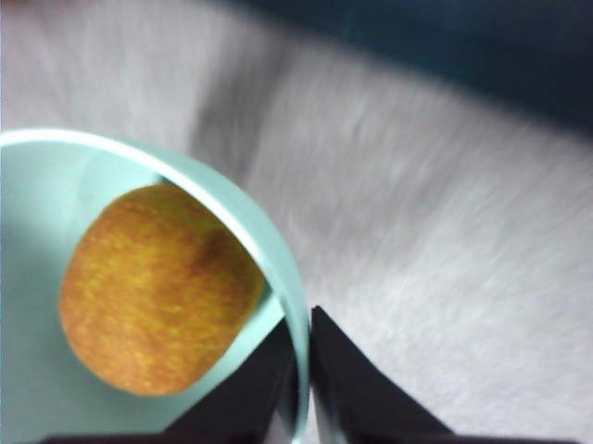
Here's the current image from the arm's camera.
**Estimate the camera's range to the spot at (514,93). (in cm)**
16.1

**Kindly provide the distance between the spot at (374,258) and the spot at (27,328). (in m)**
0.140

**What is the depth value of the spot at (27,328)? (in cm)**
14.8

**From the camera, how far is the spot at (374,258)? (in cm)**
19.4

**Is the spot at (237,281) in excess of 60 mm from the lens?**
Yes.

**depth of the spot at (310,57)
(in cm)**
17.8

